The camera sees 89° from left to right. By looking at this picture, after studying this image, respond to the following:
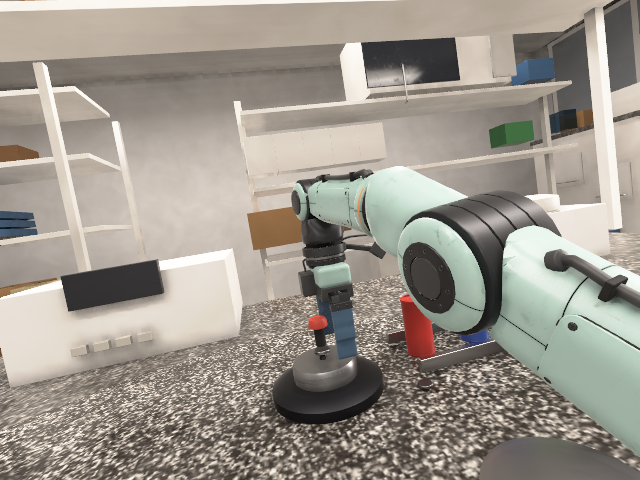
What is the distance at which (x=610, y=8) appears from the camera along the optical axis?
4.136m

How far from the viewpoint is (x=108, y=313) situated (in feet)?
2.724

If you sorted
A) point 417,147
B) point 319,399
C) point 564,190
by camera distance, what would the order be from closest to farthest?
point 319,399 → point 564,190 → point 417,147

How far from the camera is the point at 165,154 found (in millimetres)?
4245

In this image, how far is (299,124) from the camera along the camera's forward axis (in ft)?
9.114

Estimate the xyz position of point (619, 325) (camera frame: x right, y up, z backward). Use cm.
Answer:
(13.5, -3.9, -14.7)

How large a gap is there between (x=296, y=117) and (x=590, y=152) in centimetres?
323.3

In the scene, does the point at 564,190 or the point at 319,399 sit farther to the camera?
the point at 564,190

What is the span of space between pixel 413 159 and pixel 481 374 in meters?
4.815

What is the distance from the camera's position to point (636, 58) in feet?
13.011

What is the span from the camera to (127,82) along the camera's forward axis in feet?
13.509

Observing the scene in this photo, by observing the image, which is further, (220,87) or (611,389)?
(220,87)

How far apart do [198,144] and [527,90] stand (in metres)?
3.735

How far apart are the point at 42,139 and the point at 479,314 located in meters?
5.263

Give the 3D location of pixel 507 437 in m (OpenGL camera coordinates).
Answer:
(0.224, -0.236, -0.388)

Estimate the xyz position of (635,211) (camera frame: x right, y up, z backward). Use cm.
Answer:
(309.1, 27.9, -319.1)

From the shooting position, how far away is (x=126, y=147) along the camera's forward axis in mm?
4147

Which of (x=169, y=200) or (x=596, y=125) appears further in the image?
(x=169, y=200)

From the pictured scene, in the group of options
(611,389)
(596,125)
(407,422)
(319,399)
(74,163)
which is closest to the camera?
(611,389)

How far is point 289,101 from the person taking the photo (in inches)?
178.99

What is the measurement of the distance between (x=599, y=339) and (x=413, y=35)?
1.675m

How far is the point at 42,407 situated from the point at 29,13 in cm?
111.2

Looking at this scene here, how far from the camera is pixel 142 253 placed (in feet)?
10.067
